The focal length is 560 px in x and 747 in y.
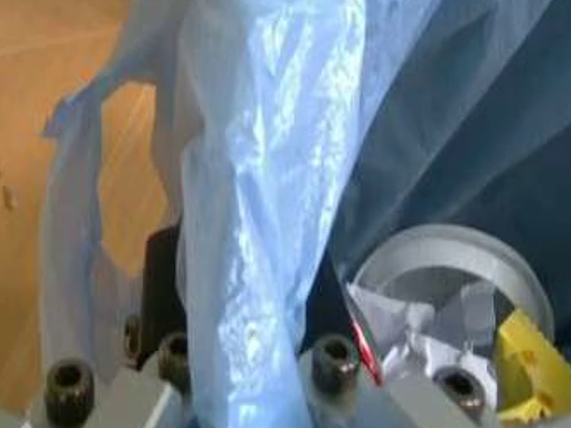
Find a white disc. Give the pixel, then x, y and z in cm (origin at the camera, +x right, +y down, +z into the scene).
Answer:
[442,293], at (6.4, 2.5, 25.0)

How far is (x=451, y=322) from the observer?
24.2 centimetres

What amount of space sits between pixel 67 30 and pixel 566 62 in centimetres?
46.9

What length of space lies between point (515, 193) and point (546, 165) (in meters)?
0.015

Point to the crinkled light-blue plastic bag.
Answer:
(288, 145)

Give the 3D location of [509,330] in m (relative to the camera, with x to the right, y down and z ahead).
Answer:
(0.086, 0.034, 0.238)

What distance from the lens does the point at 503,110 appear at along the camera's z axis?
0.745ft

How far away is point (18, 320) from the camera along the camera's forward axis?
1.383 feet

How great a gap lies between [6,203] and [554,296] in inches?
15.92

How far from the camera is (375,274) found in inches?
10.02

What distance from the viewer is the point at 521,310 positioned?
247 mm

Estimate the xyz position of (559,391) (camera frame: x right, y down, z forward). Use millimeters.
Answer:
(98, 48, 224)

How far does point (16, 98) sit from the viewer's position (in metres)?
0.493

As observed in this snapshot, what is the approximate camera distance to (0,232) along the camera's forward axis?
44.2cm

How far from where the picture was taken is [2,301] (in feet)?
1.385

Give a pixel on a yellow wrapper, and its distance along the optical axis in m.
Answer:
(546, 377), 0.228 m

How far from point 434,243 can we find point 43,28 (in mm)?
443

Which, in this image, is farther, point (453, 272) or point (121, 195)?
point (121, 195)
